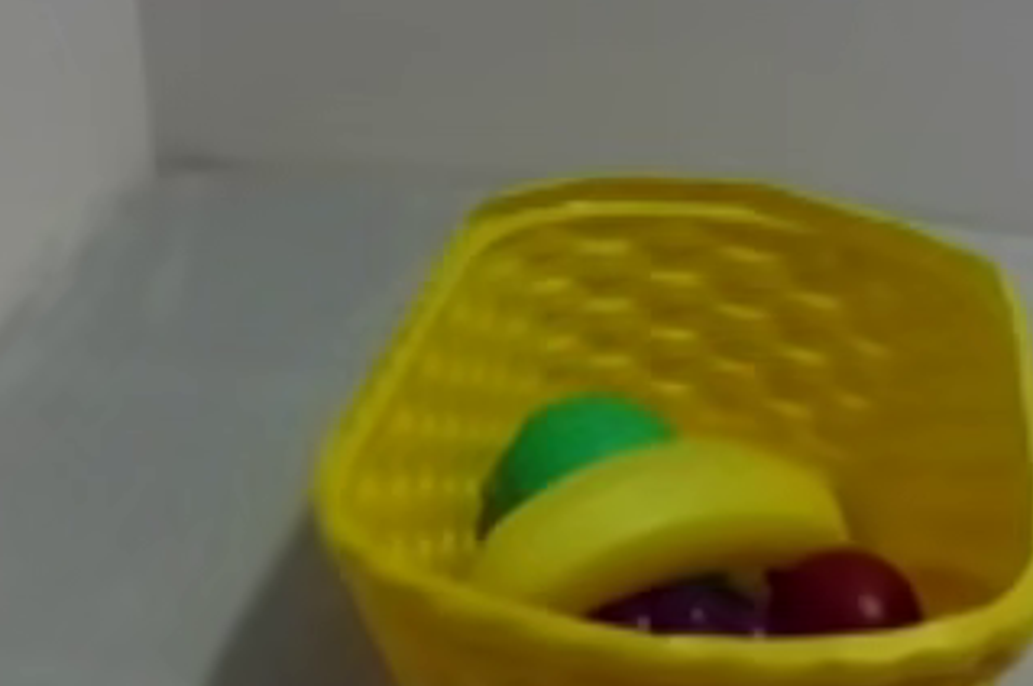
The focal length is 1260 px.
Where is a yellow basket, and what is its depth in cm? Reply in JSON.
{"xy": [804, 354], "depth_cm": 44.5}
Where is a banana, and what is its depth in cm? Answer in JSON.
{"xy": [652, 525], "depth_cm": 34.2}
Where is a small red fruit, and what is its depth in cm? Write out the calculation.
Pixel: (843, 593)
Opposite edges: (767, 596), (910, 587)
Apparent size = sqrt((910 - 767)**2 + (596 - 587)**2) = 143 px
True size ~ 4.1 cm
Distance = focal length * true size / apparent size = 1260 * 4.1 / 143 = 36.1 cm
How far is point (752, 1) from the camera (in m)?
0.601
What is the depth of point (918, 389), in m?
0.413
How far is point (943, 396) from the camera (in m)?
0.400
